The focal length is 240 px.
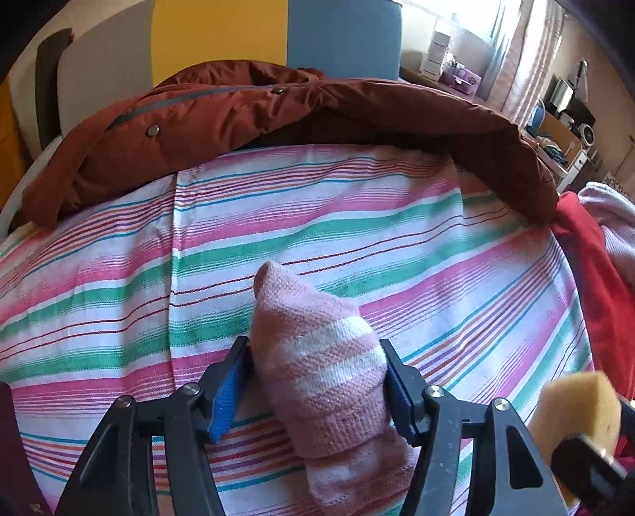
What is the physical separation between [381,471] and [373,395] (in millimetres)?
35

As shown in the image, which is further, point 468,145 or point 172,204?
point 468,145

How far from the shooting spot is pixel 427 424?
0.06m

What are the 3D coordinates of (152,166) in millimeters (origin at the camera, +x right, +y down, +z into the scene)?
(-133, -92, 157)

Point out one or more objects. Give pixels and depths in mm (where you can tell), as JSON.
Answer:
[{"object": "sponge", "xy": [579, 409]}, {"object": "pink-and-white striped sock", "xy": [321, 357], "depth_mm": 82}, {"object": "rust-brown jacket", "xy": [277, 127], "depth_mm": 193}, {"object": "striped bed sheet", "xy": [317, 222], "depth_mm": 166}]

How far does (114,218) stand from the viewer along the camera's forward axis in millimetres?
150

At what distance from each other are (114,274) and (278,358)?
141 mm

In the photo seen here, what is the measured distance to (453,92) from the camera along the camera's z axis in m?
0.59

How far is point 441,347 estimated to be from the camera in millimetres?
129

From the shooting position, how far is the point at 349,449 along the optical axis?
2.95 inches

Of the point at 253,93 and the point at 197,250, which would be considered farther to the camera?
the point at 253,93

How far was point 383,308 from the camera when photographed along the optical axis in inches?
5.47

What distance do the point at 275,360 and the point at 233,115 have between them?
0.645 ft

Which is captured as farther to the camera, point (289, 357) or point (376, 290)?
point (376, 290)

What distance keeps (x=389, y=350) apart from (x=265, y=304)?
56 mm

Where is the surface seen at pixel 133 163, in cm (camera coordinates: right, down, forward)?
(-14.5, -9.2, 14.3)

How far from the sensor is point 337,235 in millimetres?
162

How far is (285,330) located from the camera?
0.09 m
